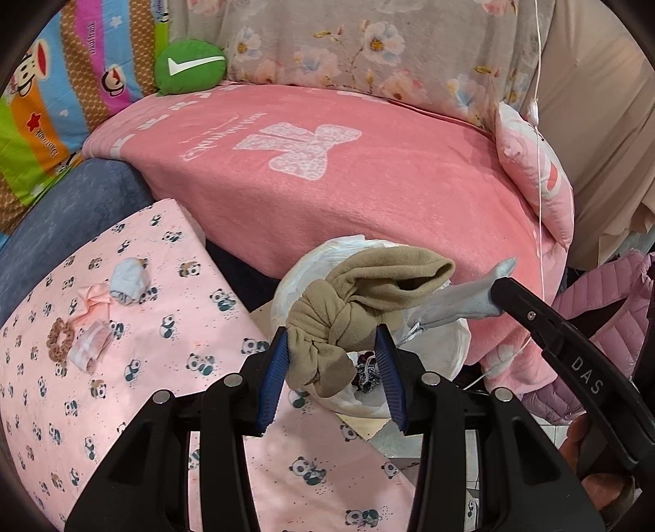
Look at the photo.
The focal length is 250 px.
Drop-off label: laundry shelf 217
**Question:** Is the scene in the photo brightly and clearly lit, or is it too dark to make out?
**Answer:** It is clearly lit, and the objects are easy to make out.

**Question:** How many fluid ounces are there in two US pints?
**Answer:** There are 32 US fluid ounces in two US pints.

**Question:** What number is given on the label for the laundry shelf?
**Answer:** The laundry shelf's number is 217.

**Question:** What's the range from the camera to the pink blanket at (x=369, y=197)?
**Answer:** 0.398 m from the camera.

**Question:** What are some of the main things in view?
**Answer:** Black gripper, knotted cloth, white bin, pink covers, pillow, curtain

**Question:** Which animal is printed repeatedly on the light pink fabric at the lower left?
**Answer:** Panda

